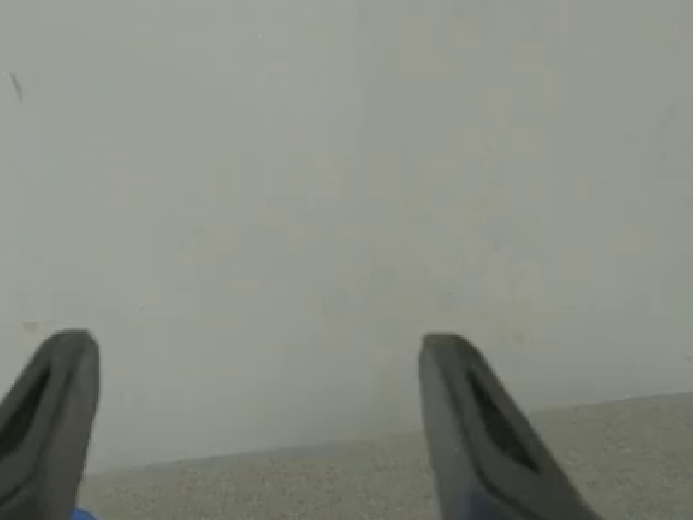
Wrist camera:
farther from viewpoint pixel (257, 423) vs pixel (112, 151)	Pixel (257, 423).
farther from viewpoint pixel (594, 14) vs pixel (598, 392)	Pixel (598, 392).
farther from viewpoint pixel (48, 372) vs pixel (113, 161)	Pixel (113, 161).
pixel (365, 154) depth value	52.1 cm.
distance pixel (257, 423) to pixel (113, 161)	20.6 cm.
